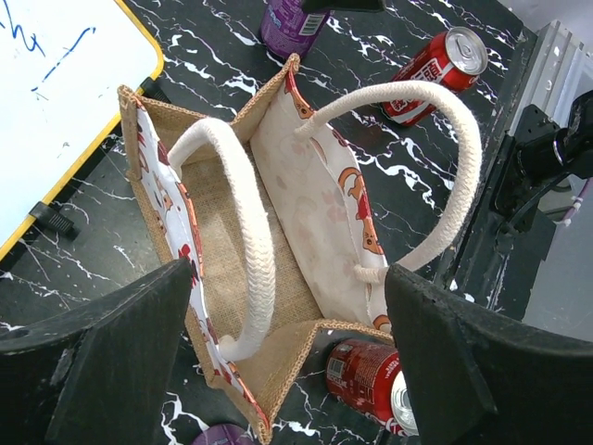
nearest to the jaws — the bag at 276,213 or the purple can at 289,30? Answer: the bag
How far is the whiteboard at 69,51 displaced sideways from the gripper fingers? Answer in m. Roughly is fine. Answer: left: 0.18 meters
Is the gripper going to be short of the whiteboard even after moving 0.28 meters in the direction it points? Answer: no
